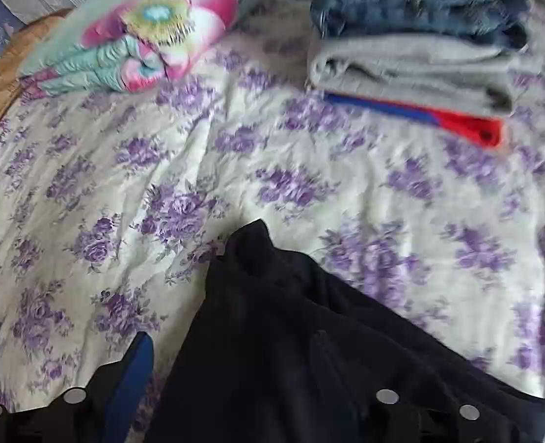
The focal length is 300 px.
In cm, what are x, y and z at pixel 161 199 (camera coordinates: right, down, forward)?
(-9.6, -2.1, 25.2)

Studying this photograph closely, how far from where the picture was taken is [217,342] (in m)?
0.17

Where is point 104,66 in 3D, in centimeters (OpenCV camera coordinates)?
(-22.8, -23.3, 34.6)

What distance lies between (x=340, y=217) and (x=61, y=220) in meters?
0.26

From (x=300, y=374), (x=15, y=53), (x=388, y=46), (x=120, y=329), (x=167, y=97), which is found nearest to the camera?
(x=300, y=374)

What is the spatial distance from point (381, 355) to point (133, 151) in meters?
0.28

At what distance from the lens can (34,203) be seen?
274mm

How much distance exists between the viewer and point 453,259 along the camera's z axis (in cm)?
19.2

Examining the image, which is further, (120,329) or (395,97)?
(395,97)

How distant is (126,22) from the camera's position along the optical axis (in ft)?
0.91

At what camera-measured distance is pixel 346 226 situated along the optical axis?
220 millimetres

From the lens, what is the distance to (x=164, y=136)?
288 millimetres

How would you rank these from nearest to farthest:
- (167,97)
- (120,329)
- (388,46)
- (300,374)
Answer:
(300,374)
(120,329)
(388,46)
(167,97)

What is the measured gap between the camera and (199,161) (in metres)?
0.27

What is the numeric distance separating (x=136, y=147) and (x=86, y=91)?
233mm

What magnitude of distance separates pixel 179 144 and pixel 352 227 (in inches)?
7.21

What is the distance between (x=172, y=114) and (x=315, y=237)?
0.677 feet

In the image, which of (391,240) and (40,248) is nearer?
(391,240)

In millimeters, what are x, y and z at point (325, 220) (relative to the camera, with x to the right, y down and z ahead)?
(40, -1, 225)

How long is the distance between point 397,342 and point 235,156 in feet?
0.66

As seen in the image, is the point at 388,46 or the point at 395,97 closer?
the point at 388,46

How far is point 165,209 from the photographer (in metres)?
0.25

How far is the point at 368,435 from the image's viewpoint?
5.9cm
